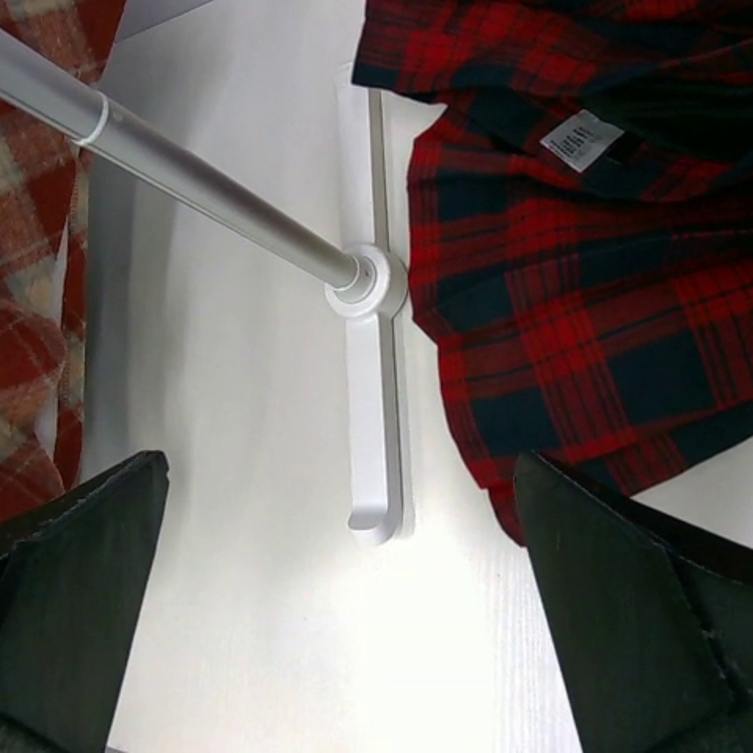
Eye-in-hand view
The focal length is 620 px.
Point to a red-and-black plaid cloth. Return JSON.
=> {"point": [592, 300]}
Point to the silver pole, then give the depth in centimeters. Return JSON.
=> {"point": [154, 140], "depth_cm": 27.0}
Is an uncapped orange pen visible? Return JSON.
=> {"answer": false}
